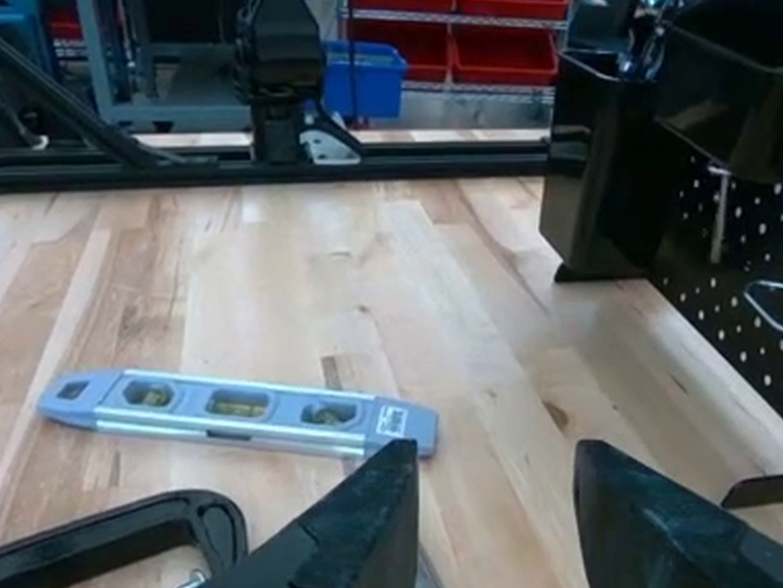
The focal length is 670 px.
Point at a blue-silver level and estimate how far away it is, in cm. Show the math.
Location: (114, 401)
Endpoints: (47, 393), (437, 434)
Size in the image = sqrt((437 - 47)^2 + (434 - 393)^2) = 392 px
Physical size: about 22.8 cm
Distance from the camera = focal length * physical size / size in the image = 670 * 22.8 / 392 = 39.0 cm
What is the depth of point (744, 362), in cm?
41.5
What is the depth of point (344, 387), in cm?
42.2
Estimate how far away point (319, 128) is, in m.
0.725
